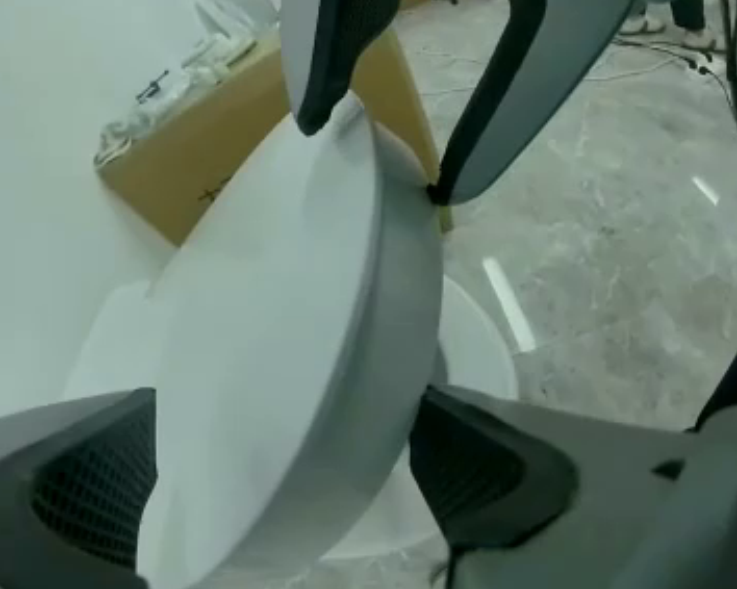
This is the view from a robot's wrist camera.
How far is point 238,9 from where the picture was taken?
I'd say 1517 millimeters.
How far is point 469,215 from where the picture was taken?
I'd say 956 millimeters.
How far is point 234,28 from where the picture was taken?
I'd say 1401 millimeters.
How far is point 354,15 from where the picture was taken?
I'd say 83 millimeters.
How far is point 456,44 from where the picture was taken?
I'd say 1573 millimeters.
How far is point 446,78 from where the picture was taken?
I'd say 1406 millimeters.
